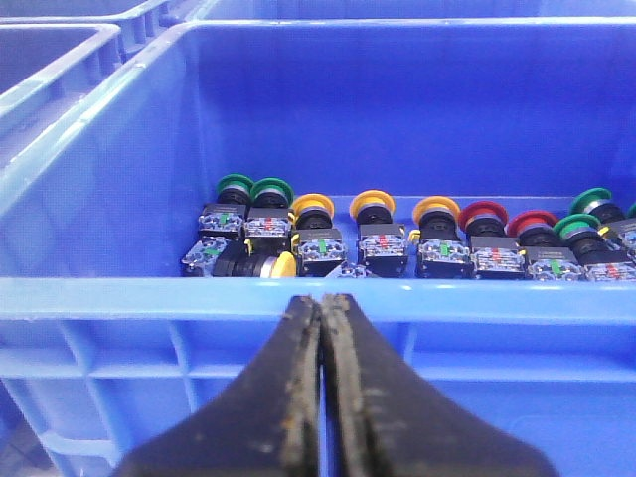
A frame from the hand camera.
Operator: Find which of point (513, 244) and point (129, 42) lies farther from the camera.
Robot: point (129, 42)
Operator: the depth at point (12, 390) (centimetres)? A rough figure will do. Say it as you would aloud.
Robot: seventeen centimetres
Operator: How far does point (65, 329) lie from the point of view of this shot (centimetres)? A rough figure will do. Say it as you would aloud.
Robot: fifteen centimetres
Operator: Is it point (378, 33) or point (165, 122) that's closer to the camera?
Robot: point (165, 122)
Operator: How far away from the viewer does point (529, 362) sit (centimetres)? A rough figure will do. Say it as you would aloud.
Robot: sixteen centimetres
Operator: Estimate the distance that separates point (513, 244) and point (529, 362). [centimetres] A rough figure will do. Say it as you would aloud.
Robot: twenty-two centimetres
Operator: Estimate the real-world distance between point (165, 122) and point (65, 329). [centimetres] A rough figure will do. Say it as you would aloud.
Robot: twenty-one centimetres
